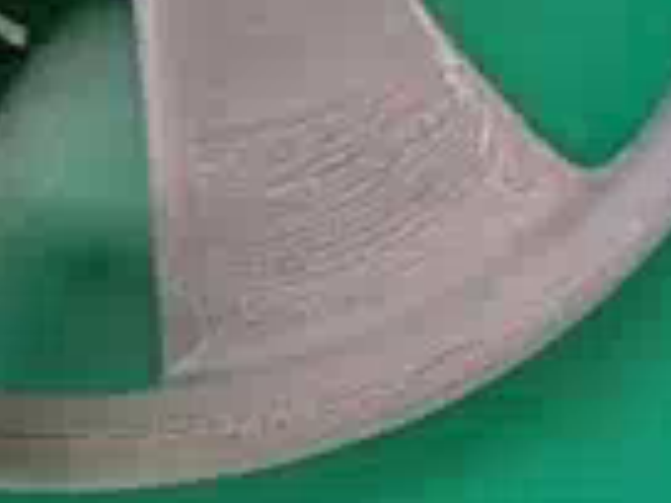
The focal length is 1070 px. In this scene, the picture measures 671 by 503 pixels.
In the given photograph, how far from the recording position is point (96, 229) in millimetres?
228

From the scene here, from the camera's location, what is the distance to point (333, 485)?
22.3cm

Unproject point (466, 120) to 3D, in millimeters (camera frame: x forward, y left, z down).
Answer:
(217, -27, -26)

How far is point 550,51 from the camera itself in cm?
24.2

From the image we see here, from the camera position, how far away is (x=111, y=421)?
0.187 m

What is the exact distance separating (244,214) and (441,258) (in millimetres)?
40

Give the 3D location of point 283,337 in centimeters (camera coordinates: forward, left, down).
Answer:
(21.1, 0.9, 1.7)

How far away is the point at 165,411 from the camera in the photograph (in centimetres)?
19.0

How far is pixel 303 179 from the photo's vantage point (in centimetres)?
21.6

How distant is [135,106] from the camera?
233 millimetres

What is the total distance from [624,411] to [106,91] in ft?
0.435

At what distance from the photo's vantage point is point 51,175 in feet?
0.751

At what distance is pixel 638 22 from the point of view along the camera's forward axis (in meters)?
0.246

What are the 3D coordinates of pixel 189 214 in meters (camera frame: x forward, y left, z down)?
(0.214, 0.027, -0.007)

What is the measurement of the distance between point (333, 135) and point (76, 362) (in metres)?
0.069
